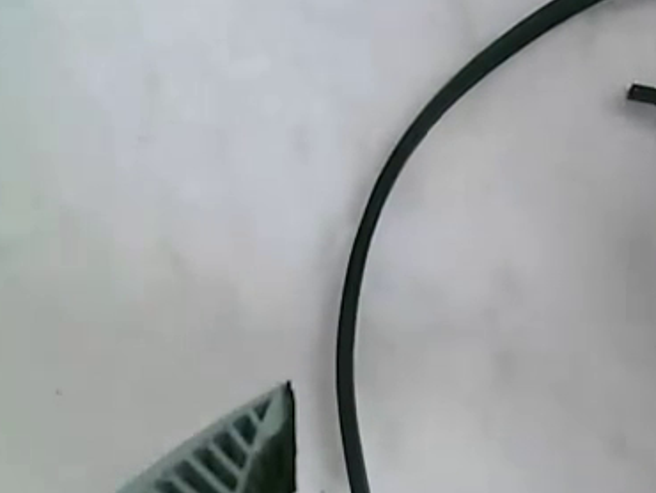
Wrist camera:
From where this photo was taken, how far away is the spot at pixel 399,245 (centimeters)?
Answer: Around 16.3 cm
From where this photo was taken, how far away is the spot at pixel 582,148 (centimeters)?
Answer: Around 16.0 cm
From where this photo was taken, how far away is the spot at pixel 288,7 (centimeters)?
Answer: Around 17.2 cm
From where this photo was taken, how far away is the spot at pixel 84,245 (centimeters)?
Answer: Around 17.3 cm
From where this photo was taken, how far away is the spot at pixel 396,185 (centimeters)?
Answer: Around 16.5 cm
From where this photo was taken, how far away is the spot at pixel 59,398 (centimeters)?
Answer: Around 17.0 cm
